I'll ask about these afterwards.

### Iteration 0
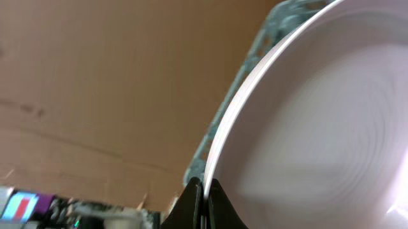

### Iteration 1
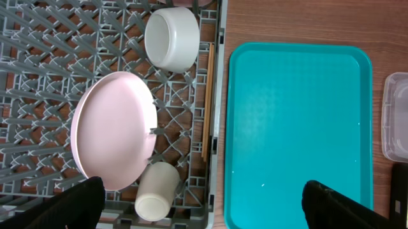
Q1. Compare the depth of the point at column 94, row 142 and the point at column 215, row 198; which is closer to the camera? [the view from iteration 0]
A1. The point at column 215, row 198 is closer.

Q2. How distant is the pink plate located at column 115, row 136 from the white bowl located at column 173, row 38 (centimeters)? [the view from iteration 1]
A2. approx 18.0 cm

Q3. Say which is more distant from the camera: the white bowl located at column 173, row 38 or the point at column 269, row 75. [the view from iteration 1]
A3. Farther: the point at column 269, row 75

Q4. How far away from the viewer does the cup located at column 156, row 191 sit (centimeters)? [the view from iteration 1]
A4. 33.3 cm from the camera.

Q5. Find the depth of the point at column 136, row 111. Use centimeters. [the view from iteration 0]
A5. Roughly 53.6 cm from the viewpoint.

